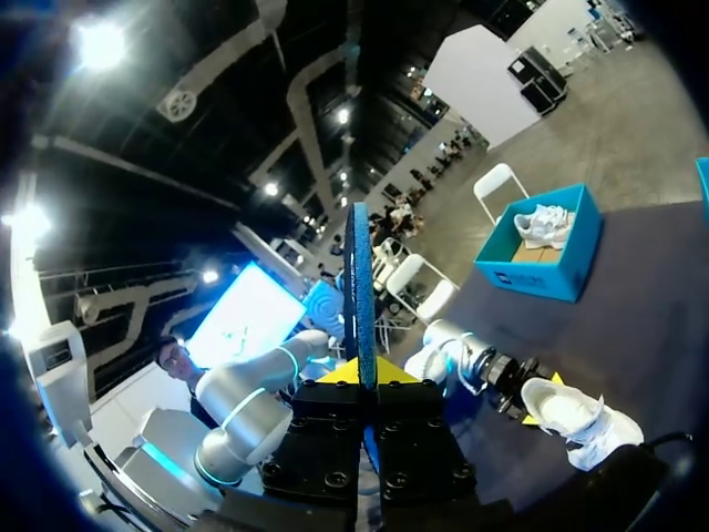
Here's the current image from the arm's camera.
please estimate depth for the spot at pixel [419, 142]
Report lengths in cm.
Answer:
approximately 636.3 centimeters
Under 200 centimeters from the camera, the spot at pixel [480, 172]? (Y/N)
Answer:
N
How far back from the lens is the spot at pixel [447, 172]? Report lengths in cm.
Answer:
approximately 657.3 centimeters
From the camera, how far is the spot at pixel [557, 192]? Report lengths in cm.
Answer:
approximately 50.6 centimeters
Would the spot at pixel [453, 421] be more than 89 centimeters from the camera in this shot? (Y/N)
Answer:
N
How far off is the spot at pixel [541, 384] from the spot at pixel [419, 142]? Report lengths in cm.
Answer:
approximately 751.0 centimeters
